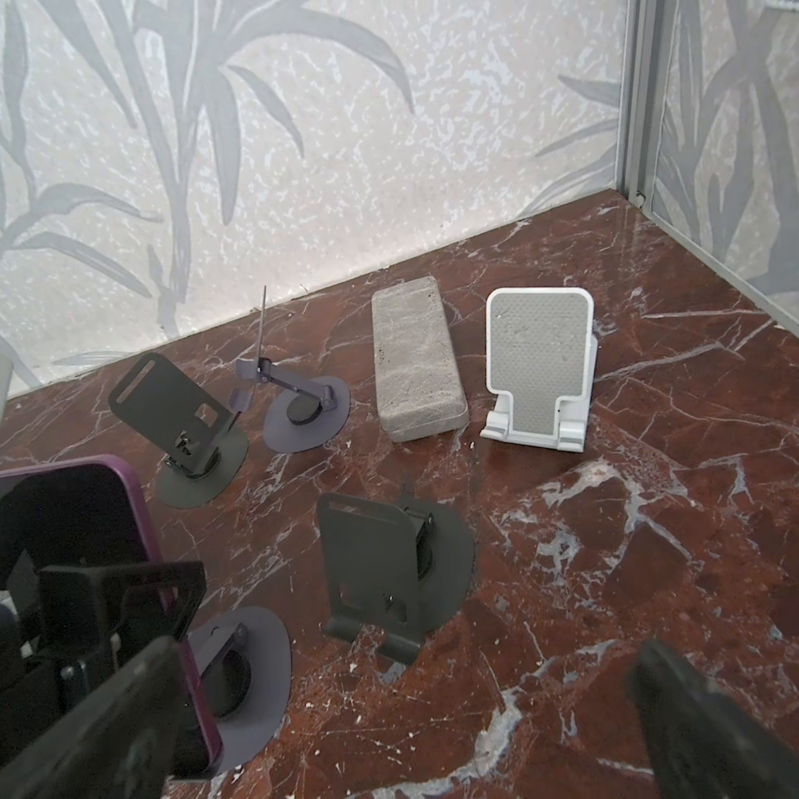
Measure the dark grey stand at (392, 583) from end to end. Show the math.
Real size ≈ 8.6 cm
Edges: (388, 658), (397, 502)
Size in the image = √((397 − 388)² + (658 − 502)²) = 156 px
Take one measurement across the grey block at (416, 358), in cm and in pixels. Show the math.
Real size ≈ 6.4 cm
Edges: (375, 369), (452, 350)
Size in the image = √((452 − 375)² + (369 − 350)²) = 79 px
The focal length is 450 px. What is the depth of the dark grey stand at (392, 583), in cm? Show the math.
Distance = focal length × real size / size in the image = 450 × 8.6 / 156 = 24.8 cm
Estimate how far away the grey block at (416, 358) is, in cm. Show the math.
Distance = focal length × real size / size in the image = 450 × 6.4 / 79 = 36.5 cm
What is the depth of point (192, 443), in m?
0.361
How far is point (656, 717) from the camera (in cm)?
8.6
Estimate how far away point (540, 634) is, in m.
0.247
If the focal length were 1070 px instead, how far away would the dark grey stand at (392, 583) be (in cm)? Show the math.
Distance = focal length × real size / size in the image = 1070 × 8.6 / 156 = 59.0 cm
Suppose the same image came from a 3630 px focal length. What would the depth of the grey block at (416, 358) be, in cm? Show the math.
Distance = focal length × real size / size in the image = 3630 × 6.4 / 79 = 294.1 cm
